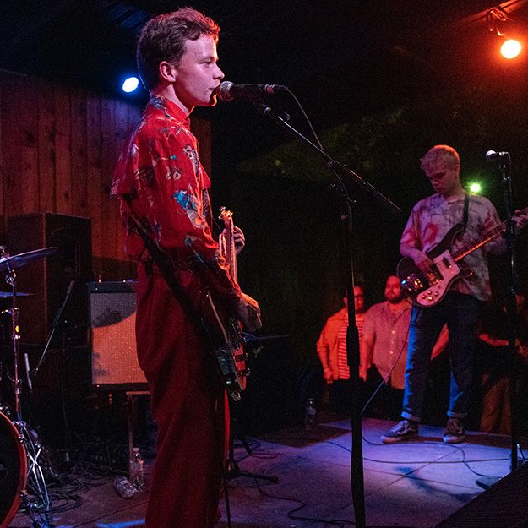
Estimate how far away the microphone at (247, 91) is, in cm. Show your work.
Edges: (217, 89), (286, 89)
Actual size across the line of sight: about 24.6 cm
Size in the image = 286 - 217 = 69 px
Focal length: about 650 px
Distance = focal length * actual size / size in the image = 650 * 24.6 / 69 = 231.7 cm
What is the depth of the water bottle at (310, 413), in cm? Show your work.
Edges: (311, 398), (309, 428)
Actual size across the line of sight: about 27.5 cm
Size in the image = sqrt((311 - 309)^2 + (428 - 398)^2) = 30 px
Distance = focal length * actual size / size in the image = 650 * 27.5 / 30 = 595.8 cm
